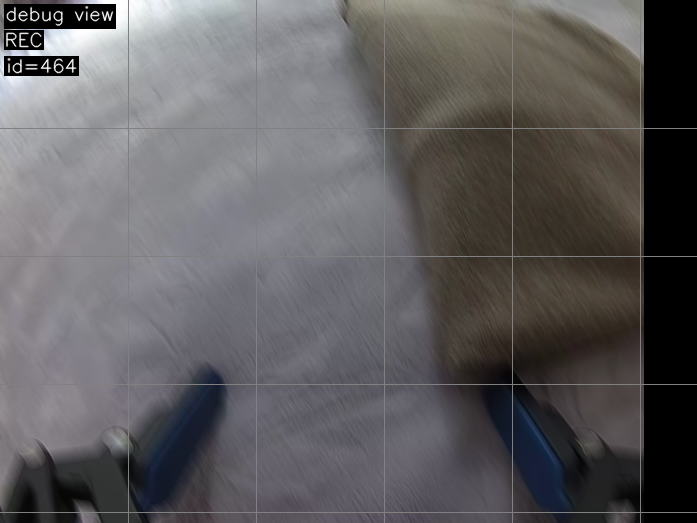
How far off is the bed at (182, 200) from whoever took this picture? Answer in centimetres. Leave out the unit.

17.2

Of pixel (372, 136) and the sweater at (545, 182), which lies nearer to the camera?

sweater at (545, 182)

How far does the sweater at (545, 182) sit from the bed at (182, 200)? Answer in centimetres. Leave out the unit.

16.7

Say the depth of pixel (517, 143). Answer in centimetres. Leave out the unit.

10.7

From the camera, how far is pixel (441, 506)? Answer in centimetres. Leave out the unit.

7.9

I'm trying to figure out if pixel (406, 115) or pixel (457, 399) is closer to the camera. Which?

pixel (457, 399)

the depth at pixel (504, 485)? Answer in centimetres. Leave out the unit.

7.9

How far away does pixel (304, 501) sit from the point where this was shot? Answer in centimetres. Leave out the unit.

8.6

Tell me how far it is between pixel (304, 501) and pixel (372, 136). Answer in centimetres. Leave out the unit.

16.6

